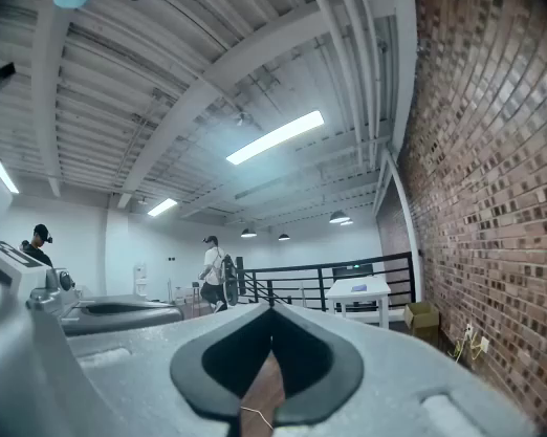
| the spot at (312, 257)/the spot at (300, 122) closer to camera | spot at (300, 122) |
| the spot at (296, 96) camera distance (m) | 1.69 |
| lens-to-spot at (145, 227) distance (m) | 3.69 |
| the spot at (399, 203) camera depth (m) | 2.54 |
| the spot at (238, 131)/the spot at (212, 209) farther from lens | spot at (212, 209) |
